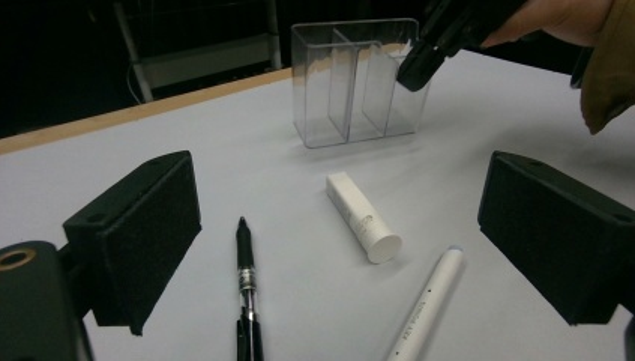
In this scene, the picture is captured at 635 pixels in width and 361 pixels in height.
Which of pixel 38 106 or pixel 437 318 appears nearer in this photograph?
pixel 437 318

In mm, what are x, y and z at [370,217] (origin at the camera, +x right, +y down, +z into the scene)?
(39, 27, 241)

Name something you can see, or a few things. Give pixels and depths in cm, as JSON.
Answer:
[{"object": "black pen", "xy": [243, 279], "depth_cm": 21.7}, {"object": "short white tube", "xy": [364, 215], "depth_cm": 24.4}, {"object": "long white marker", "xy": [427, 301], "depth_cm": 19.8}]

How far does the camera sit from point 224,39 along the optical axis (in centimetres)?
210.6

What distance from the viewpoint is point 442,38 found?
27.8cm

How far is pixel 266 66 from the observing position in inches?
89.67

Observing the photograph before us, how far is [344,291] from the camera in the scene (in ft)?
0.719

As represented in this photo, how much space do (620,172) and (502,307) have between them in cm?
23.3

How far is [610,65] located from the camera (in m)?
0.304

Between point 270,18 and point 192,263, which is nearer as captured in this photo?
point 192,263

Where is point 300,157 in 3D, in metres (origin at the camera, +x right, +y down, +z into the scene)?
(-0.018, -0.025, 0.353)

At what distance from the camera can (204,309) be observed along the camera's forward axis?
210 mm

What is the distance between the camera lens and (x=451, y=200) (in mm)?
292

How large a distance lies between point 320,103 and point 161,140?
204 mm

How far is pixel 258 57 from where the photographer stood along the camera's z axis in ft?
6.258

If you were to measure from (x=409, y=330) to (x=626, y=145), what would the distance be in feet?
1.191

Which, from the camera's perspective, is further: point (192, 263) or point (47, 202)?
point (47, 202)

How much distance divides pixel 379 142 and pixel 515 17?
0.554ft
